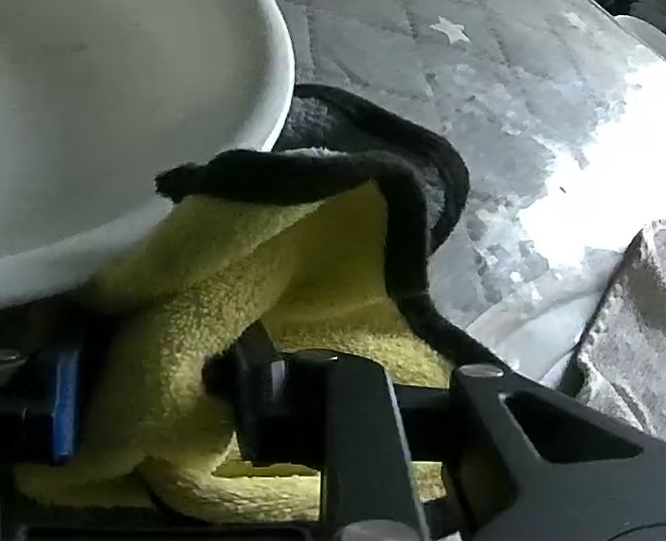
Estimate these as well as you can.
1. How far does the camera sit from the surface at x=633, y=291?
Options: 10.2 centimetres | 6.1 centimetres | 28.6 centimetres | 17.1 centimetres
28.6 centimetres
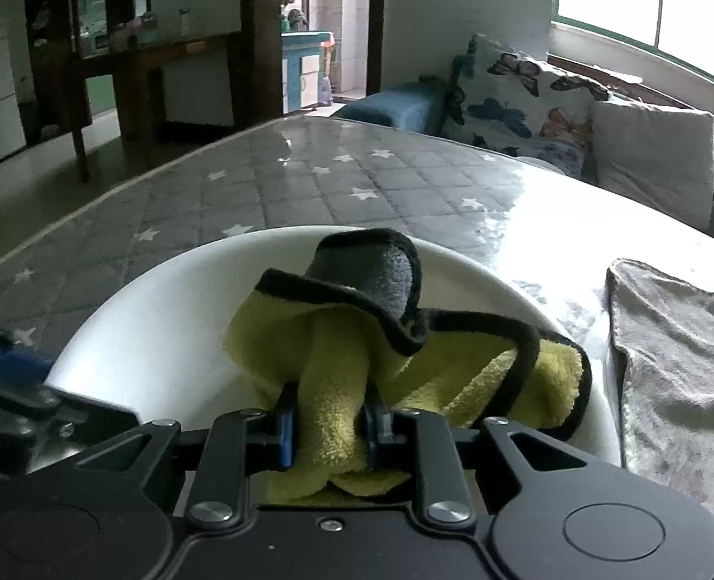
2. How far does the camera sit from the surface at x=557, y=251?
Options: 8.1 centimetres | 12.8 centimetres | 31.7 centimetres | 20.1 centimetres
31.7 centimetres
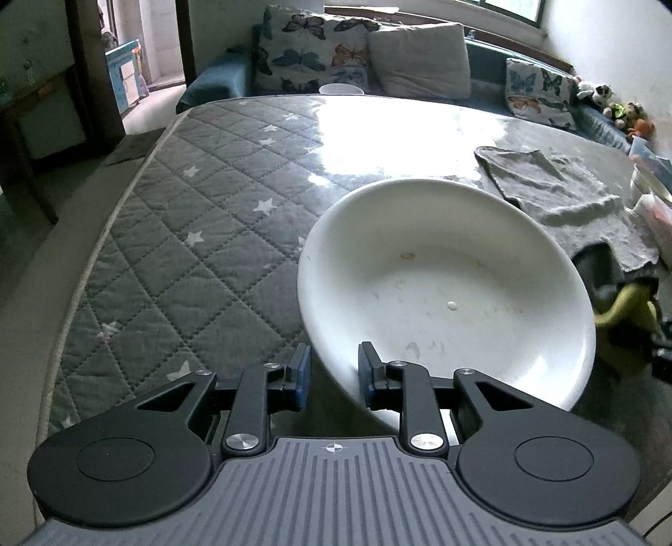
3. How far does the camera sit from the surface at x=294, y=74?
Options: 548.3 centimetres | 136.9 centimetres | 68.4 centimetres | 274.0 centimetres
136.9 centimetres
